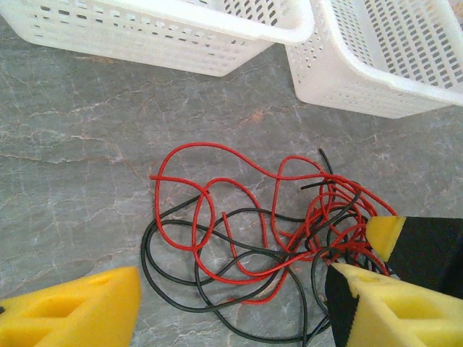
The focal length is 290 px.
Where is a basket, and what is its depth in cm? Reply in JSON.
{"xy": [203, 36], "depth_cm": 22.4}
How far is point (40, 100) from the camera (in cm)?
22.7
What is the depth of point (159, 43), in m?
0.234
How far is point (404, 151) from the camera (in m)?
0.422
